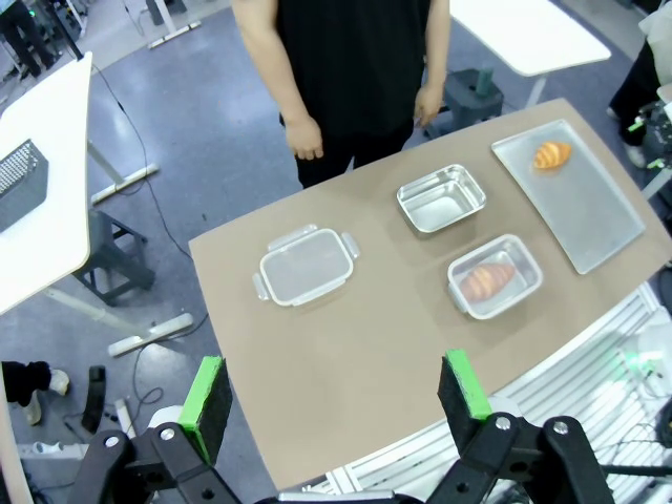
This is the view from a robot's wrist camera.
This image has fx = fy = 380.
(1) Estimate, in the real 3D scene, the distance from the desk at (348, 348) to the spot at pixel (96, 47).
Solution: 3894 mm
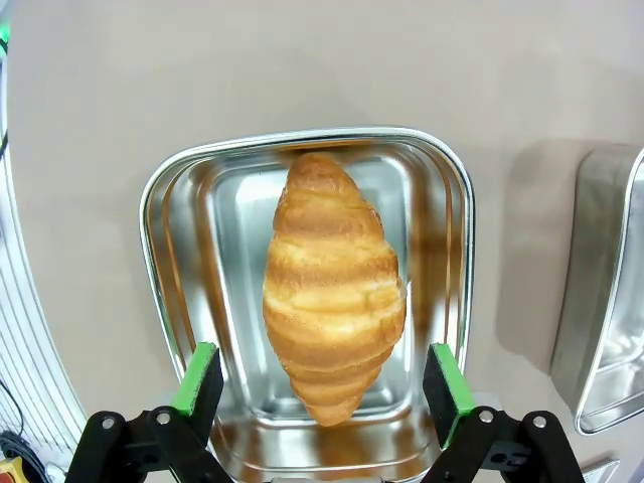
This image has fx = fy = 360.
(2) Estimate, in the real 3D scene, the distance from the steel container at (166, 262) to the spot at pixel (92, 258).
Solution: 91 mm
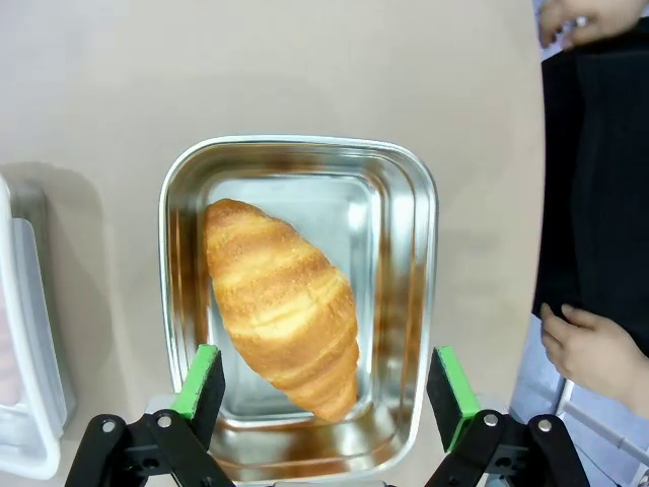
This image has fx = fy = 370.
(3) Estimate, in the real 3D scene, the distance from the open steel container at (417, 203) to the bread at (283, 310).
Solution: 84 mm
